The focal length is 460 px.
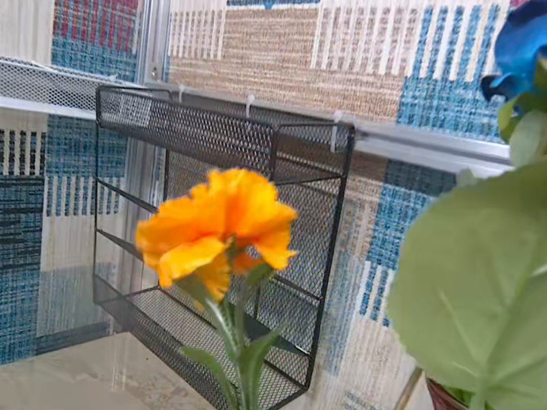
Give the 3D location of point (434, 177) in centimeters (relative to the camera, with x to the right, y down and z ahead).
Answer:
(16.1, -2.4, 49.3)

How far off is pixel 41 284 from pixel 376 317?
520 millimetres

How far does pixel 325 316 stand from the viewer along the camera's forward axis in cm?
57.9

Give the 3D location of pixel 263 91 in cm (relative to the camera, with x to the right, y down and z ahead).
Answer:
(-1.7, -13.7, 62.3)

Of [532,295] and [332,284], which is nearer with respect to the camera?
[532,295]

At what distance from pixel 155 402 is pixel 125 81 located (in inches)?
18.63

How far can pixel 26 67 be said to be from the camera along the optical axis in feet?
1.937

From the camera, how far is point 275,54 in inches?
23.93

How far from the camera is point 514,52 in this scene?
24.5 centimetres

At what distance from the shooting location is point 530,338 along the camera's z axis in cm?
13.7

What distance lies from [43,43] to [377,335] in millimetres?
574

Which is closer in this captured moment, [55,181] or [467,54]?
[467,54]

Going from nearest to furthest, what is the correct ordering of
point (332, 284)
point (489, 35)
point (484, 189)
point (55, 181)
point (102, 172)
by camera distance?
point (484, 189) < point (489, 35) < point (332, 284) < point (55, 181) < point (102, 172)

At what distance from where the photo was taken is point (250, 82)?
2.089 feet

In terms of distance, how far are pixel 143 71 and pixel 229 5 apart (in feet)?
0.601

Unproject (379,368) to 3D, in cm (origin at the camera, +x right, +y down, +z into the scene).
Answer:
(11.9, 17.8, 53.6)

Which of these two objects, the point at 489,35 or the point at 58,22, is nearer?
the point at 489,35

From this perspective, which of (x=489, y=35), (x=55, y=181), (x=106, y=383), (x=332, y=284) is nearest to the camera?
(x=489, y=35)

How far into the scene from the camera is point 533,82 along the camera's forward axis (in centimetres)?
23.5

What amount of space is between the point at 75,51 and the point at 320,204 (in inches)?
16.53

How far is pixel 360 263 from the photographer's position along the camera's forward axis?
1.804 feet

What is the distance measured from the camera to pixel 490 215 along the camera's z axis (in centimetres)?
13.4

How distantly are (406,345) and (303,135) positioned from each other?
1.300 ft
